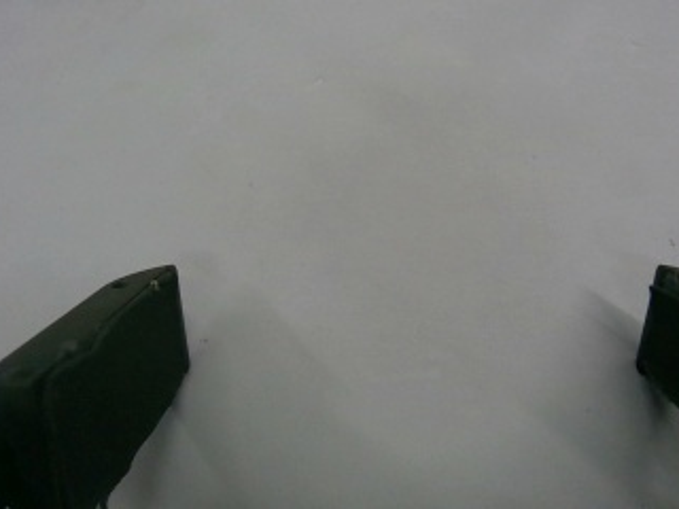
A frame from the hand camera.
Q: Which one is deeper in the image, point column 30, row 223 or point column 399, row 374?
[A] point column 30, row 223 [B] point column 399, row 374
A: A
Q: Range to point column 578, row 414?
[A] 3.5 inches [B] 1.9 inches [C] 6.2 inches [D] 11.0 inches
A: A
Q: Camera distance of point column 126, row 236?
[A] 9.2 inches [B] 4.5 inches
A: B
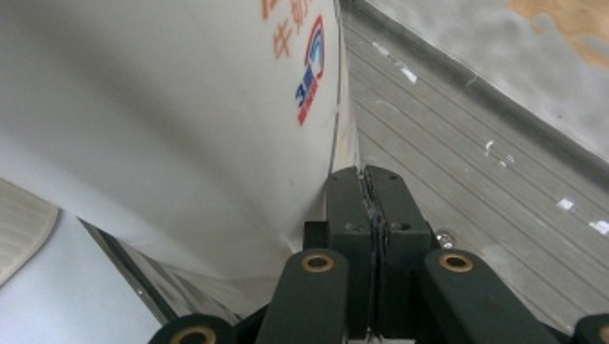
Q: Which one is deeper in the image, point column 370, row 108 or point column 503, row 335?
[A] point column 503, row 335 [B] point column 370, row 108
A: B
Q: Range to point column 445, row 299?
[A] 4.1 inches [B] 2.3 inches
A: B
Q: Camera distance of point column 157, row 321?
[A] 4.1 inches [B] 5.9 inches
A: B
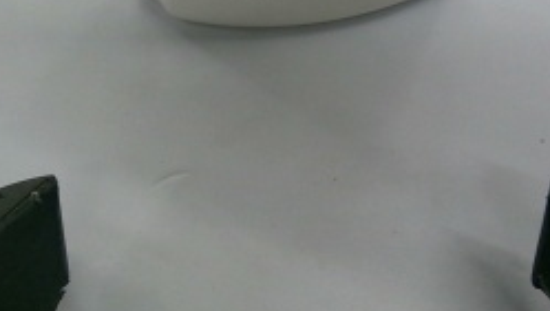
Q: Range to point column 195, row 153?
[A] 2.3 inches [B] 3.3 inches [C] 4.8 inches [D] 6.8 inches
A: C
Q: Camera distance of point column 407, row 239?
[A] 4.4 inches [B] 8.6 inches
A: A
